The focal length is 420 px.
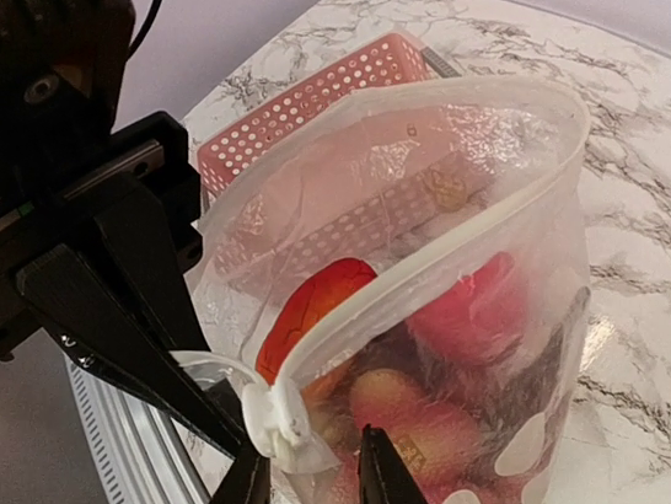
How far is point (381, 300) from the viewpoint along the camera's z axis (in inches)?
3.95

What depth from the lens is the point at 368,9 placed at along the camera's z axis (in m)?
0.645

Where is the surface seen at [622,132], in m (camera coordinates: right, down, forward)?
(0.300, -0.120, 0.360)

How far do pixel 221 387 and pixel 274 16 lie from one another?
0.853 m

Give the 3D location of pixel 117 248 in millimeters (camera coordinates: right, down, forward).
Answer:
(-59, -1, 105)

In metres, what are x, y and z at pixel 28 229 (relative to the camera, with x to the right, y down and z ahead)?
(-0.085, -0.006, 0.096)

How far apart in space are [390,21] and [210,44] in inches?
14.01

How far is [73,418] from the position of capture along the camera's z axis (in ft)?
1.542

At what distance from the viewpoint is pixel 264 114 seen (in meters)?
0.483

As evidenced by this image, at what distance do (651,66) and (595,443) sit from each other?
0.418m

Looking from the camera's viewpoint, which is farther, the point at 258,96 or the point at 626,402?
the point at 258,96

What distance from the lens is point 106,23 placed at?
0.188 ft

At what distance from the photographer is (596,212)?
1.114 feet

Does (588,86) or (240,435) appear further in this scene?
(588,86)

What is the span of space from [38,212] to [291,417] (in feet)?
0.294

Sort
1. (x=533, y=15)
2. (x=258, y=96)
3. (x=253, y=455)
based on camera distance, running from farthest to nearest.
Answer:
(x=258, y=96)
(x=533, y=15)
(x=253, y=455)

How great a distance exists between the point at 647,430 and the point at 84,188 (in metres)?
0.374

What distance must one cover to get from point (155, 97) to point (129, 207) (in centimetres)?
72.6

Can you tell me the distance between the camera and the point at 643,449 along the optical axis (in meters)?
0.238

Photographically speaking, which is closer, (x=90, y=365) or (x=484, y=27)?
(x=90, y=365)

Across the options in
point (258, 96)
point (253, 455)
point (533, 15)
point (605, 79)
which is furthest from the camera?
point (258, 96)

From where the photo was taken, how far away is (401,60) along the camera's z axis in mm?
476

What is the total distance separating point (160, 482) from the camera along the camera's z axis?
378 millimetres
